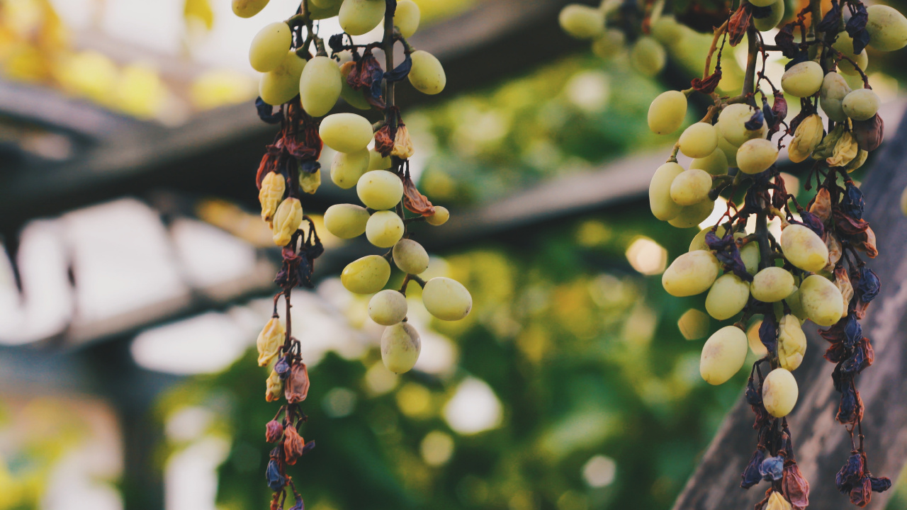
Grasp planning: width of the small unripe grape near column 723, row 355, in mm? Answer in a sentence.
My estimate is 15 mm.

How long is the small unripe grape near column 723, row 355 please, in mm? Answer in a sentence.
I'd guess 22 mm.

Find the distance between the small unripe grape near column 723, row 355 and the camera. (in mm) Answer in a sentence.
That's 342 mm.

